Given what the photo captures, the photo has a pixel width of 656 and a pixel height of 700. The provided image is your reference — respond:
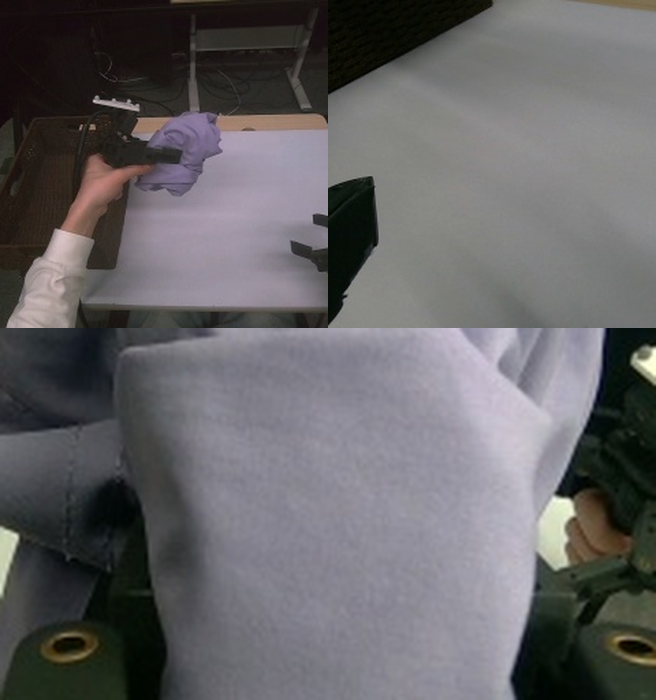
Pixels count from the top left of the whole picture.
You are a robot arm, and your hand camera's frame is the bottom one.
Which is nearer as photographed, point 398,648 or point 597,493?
point 398,648

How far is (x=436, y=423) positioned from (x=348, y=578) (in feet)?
0.06

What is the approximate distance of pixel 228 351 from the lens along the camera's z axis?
0.07 metres

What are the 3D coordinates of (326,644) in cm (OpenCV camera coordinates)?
(0.0, 1.3, 7.0)

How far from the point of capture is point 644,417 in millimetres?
365

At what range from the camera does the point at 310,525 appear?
0.07 meters

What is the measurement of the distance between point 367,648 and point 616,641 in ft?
0.09

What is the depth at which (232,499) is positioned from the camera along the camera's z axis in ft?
0.23

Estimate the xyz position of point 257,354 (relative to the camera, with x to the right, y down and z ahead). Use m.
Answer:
(-0.008, -0.017, 0.072)

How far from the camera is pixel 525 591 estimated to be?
76mm

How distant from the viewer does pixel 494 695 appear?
0.07 metres

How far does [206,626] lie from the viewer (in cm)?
7.0

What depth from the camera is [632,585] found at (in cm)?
35.6

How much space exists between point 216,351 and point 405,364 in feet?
0.07

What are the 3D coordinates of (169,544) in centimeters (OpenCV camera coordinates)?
(-1.8, 0.3, 7.3)

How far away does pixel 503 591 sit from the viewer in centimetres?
7.3

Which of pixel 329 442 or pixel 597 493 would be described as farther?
pixel 597 493

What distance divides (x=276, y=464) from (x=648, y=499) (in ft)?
1.15

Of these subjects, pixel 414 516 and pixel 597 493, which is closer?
pixel 414 516

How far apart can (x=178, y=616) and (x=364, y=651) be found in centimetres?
2.0

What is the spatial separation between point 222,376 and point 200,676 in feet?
0.10
